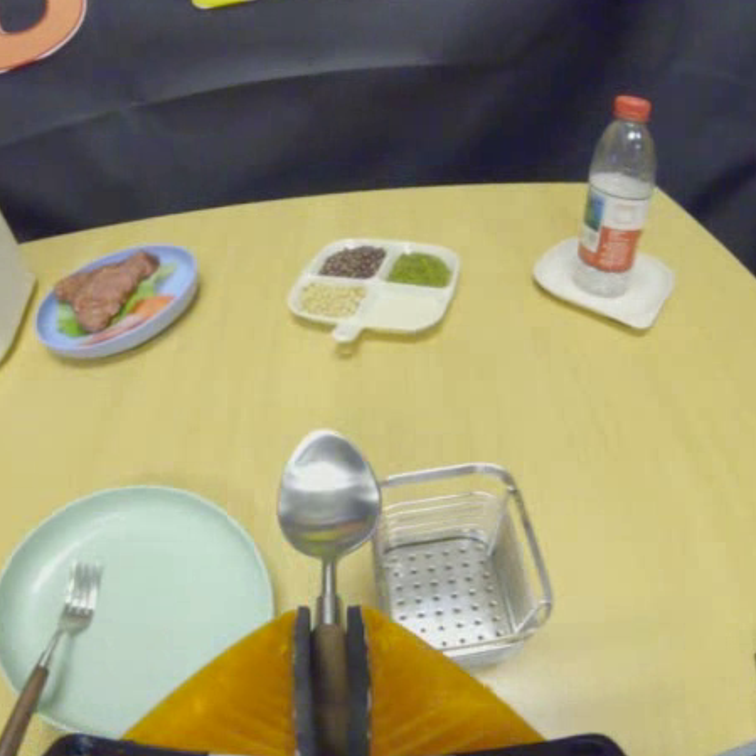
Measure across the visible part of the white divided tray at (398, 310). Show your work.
Real size ~ 16.3 cm
Edges: (290, 290), (453, 290)
Size in pixels = 453 - 290 = 163 px
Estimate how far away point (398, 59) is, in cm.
70.1
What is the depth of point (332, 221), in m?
0.69
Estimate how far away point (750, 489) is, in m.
0.31
